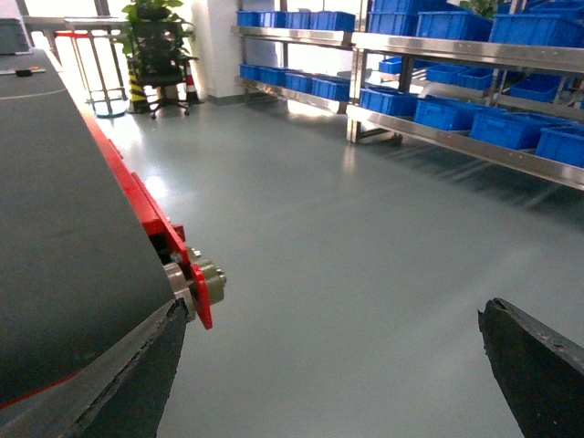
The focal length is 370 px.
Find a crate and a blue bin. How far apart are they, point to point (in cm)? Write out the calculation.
Crate: at (560, 145), depth ≈ 194.3 cm
Blue bin: at (516, 131), depth ≈ 213.0 cm
Difference in the image plane ≈ 17.6 cm
Depth difference = 213.0 - 194.3 = 18.7 cm
Total distance = √(difference in the image plane² + depth difference²) = √(17.6² + 18.7²) = 25.7 cm
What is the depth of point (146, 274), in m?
0.45
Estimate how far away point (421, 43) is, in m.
2.40
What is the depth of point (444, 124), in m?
2.48
